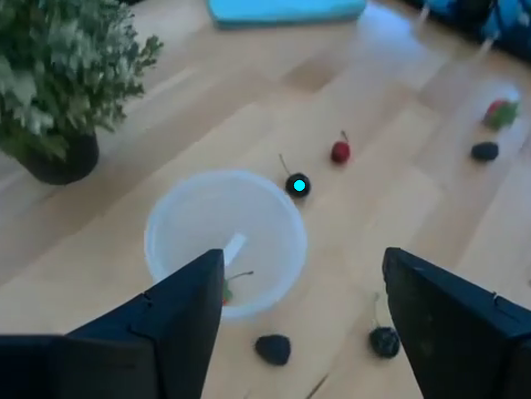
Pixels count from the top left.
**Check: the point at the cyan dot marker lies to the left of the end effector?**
No.

